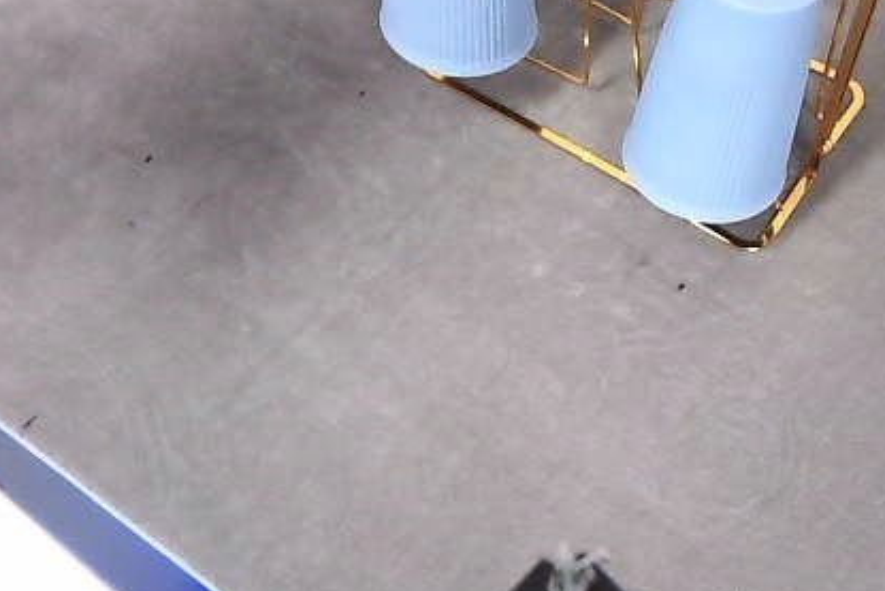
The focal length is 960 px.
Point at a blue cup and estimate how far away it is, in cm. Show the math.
Pixel: (717, 112)
Edges: (656, 55), (803, 92)
Apparent span = sqrt((803 - 656)^2 + (92 - 55)^2) = 152 px
Actual span: about 6.4 cm
Distance from the camera = focal length * actual span / apparent span = 960 * 6.4 / 152 = 40.4 cm
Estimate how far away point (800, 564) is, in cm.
44.0
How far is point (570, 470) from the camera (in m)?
0.458
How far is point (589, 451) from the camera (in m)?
0.461
